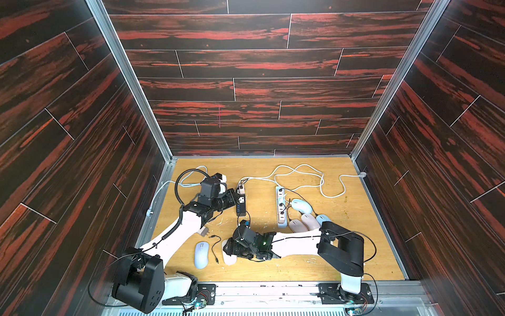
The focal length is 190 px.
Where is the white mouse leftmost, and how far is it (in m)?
(201, 248), 0.838 m
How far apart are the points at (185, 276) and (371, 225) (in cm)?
86.0
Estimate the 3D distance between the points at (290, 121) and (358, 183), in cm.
52.8
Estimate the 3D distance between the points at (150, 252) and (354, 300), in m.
0.649
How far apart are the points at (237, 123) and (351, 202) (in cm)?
74.5
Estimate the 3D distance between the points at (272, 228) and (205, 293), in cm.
39.0
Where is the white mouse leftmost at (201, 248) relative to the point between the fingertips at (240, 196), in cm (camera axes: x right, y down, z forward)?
-16.5, 22.5, -1.1
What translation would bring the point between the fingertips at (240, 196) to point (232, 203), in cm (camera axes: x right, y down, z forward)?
-2.2, 1.6, -10.5
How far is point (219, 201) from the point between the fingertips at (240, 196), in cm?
15.2
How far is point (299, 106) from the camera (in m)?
0.963
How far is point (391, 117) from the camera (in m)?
0.923
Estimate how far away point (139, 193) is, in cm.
95.6
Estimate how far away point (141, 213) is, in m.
0.980
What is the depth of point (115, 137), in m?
0.787
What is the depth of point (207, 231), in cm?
91.3
